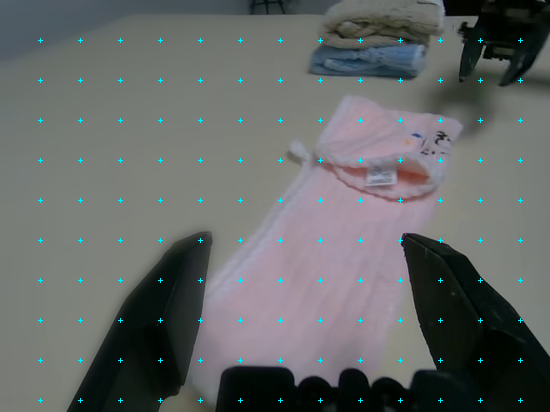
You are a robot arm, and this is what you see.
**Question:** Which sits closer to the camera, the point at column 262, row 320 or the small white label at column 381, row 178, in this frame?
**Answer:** The point at column 262, row 320.

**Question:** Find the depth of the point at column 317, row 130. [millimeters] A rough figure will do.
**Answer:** 415 mm.

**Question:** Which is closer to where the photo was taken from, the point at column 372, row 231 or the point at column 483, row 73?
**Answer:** The point at column 372, row 231.

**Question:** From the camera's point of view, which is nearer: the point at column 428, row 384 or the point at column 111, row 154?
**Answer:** The point at column 428, row 384.

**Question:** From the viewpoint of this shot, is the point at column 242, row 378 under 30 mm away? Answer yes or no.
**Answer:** No.

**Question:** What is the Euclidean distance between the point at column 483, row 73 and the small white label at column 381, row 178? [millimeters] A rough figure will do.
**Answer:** 331 mm.

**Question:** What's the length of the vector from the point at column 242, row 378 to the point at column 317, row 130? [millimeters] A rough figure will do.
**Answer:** 380 mm.

